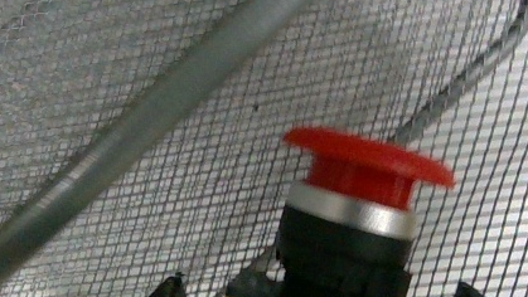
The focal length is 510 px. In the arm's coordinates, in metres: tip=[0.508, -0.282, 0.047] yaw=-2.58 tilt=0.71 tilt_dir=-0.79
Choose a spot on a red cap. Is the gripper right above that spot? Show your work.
Red cap: at (368, 160)
Going straight down, the gripper lands at: (308, 279)
Error right in the picture ~ 0.012 m
Error up in the picture ~ 0.022 m
Picture right, in the arm's axes = (cos(yaw), sin(yaw)) = (cos(-2.58), sin(-2.58)) = (-0.846, -0.533)
Picture up, in the arm's axes = (-sin(yaw), cos(yaw)) = (0.533, -0.846)
Move = error right * picture right + error up * picture up = 0.012 * (-0.846, -0.533) + 0.022 * (0.533, -0.846) = (0.002, -0.025) m
Goal = tip + move = (0.508, -0.282) + (0.002, -0.025) = (0.510, -0.307) m
Length of the move = sqrt(0.002**2 + (-0.025)**2) = 0.025 m
Lined up (within 0.02 m)? 0.025 >= 0.02, so no
